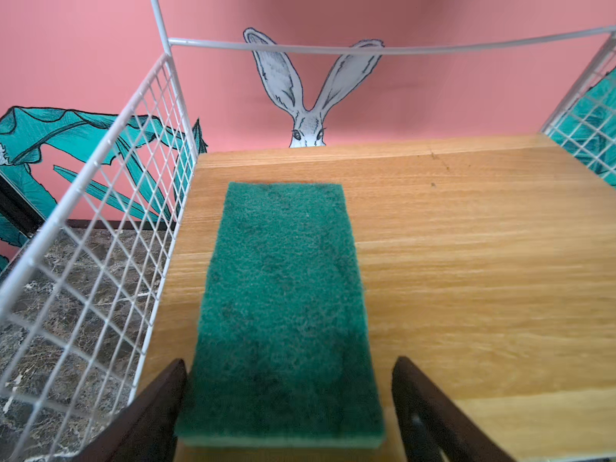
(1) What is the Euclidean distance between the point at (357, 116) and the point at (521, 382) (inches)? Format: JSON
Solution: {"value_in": 13.1}
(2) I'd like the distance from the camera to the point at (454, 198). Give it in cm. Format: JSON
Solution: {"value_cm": 18.2}
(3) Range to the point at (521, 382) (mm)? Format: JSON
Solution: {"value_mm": 115}
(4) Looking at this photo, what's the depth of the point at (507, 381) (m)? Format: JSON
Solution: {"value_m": 0.115}
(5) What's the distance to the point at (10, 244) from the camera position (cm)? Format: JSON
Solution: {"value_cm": 44.9}
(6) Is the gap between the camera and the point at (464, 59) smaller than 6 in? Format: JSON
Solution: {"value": false}
